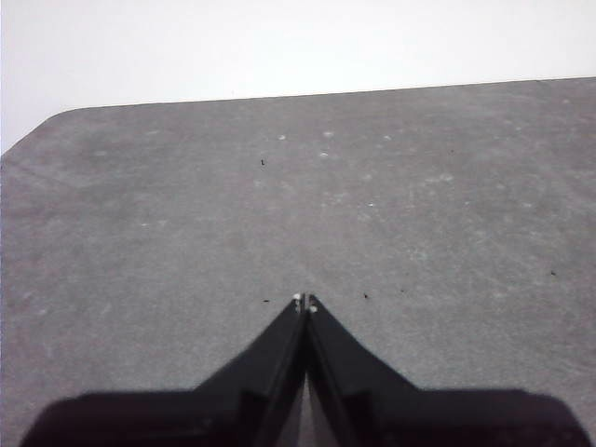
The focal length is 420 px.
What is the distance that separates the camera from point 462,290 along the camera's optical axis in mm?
317

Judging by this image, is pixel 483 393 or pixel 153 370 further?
pixel 153 370

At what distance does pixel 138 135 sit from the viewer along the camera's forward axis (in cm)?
61.7

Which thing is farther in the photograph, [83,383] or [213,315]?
[213,315]

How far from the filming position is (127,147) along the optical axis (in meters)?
0.579

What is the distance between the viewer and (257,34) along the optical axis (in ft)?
2.292

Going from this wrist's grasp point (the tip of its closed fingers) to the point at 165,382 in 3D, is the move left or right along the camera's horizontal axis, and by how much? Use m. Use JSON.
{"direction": "left", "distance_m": 0.084}

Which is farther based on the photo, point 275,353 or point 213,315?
point 213,315

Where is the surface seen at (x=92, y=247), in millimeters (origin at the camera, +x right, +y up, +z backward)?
(-189, -21, -379)

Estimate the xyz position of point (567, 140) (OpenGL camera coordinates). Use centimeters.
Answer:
(33.9, 10.8, -54.8)

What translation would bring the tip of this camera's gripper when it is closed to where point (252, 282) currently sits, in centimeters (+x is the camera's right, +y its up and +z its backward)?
(-4.1, -1.9, -19.8)

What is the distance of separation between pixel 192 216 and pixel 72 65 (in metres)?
0.464

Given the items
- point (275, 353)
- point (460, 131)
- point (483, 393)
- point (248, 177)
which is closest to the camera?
point (483, 393)

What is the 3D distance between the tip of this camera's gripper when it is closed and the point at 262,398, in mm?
62

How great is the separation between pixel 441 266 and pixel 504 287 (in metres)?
0.047

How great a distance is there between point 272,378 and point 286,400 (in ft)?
0.055

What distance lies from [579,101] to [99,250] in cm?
71.9

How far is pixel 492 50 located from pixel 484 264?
559mm

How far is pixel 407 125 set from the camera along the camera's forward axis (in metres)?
0.616

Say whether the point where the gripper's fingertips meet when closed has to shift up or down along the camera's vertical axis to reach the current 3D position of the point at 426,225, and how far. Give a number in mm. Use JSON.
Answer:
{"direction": "up", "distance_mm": 25}

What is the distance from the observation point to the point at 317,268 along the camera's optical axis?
34.3 centimetres

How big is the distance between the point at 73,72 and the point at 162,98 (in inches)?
5.68

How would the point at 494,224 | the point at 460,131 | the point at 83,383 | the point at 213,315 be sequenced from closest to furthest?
the point at 83,383 → the point at 213,315 → the point at 494,224 → the point at 460,131

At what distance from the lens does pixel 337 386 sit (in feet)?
0.263

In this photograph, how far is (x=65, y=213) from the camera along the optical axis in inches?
16.99

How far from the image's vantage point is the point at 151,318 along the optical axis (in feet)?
0.991

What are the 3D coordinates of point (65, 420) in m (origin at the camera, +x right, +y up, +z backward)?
(-0.030, -0.025, -0.053)
